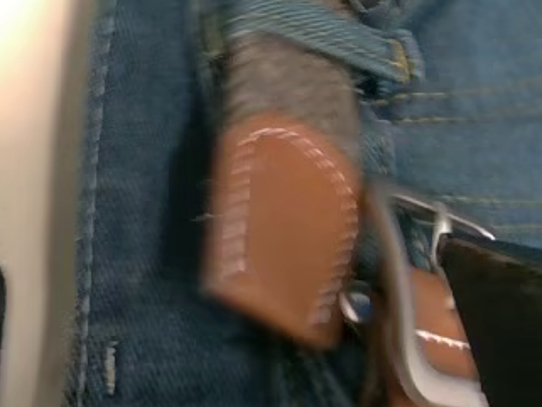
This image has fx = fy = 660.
The distance from the camera to the spot at pixel column 108, row 394 is eleven centimetres.
The estimated depth of the spot at pixel column 58, row 71 from the camera is fourteen centimetres.
The distance between the lens and the spot at pixel column 392, row 230 is twelve centimetres.
Given the spot at pixel column 424, row 390 and the spot at pixel column 336, row 83, the farther one from the lens is the spot at pixel column 336, row 83.
The camera depth at the spot at pixel column 161, row 350 is eleven centimetres.
From the look of it, the spot at pixel column 485, row 298 is nine centimetres from the camera.
Between the spot at pixel column 161, row 350 and the spot at pixel column 58, row 71, the distance is six centimetres.
The Euclidean distance from the spot at pixel column 108, row 394 to the spot at pixel column 392, row 230 measures six centimetres.
